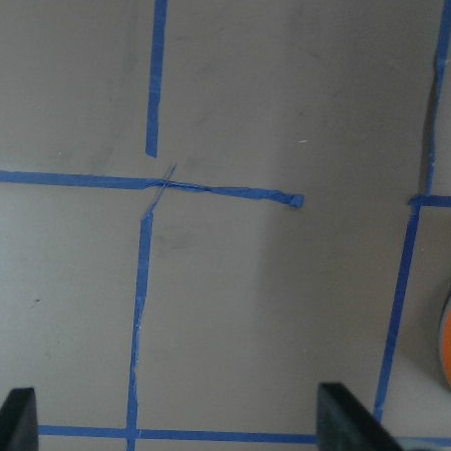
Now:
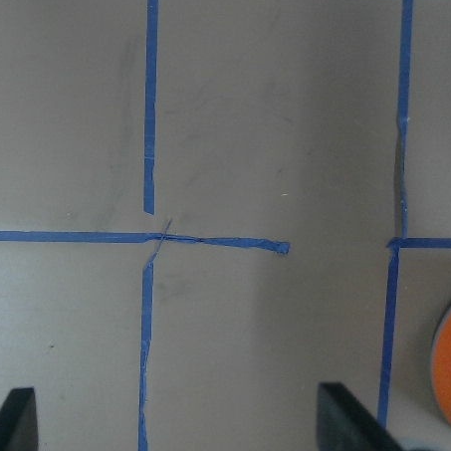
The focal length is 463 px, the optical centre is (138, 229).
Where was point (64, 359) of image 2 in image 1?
[51, 314]
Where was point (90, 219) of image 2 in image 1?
[83, 160]
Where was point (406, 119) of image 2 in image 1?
[445, 62]
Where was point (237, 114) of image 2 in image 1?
[257, 46]
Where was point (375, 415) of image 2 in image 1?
[378, 380]
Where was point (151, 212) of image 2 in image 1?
[154, 155]
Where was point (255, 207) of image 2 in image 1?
[269, 154]
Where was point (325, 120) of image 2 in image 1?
[354, 59]
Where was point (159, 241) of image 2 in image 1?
[161, 188]
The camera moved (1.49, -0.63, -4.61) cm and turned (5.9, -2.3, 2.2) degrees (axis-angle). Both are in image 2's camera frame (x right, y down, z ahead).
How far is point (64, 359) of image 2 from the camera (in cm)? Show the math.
Match in image 1: (51, 314)
Lens distortion: small
Corrected for the turn = (51, 314) rotated by (-5.9, 2.3, -2.2) degrees = (72, 367)
Disparity in x = 72 - 64 = 8 px, too small to triangulate
Depth by eye ≈ 44.9 cm
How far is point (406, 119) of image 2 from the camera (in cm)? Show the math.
Match in image 1: (445, 62)
Lens distortion: small
Corrected for the turn = (445, 62) rotated by (-5.9, 2.3, -2.2) degrees = (456, 99)
Disparity in x = 456 - 406 = 50 px
Pixels from centre = 456 - 138 = 318 px
Depth = (focal length · move right - pixels from centre · move ahead) / disparity = (463 · 1.49 - 318 · (-4.61)) / 50 = (689.87 - (-1465.98)) / 50 = 2155.85 / 50 = 43.1 cm
